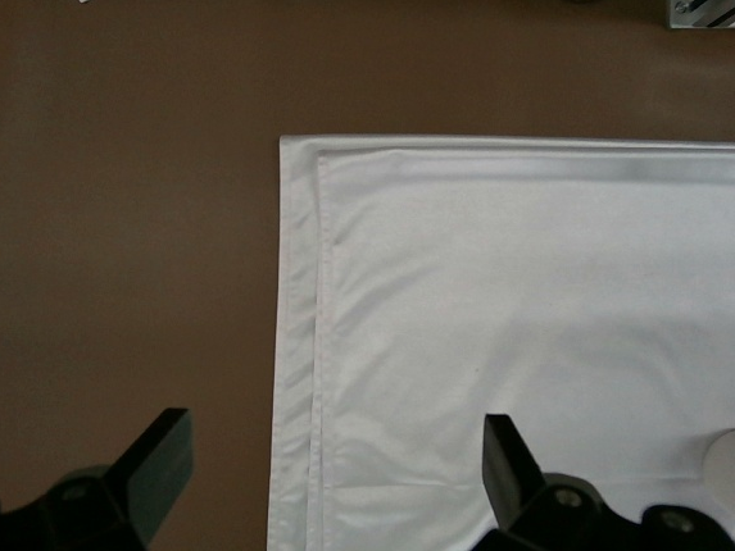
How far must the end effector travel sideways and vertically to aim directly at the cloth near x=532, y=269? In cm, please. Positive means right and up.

18, 1

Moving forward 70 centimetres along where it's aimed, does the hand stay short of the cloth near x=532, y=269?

No.

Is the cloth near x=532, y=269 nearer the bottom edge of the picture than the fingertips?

No.

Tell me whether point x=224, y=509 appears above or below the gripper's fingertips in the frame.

Below.

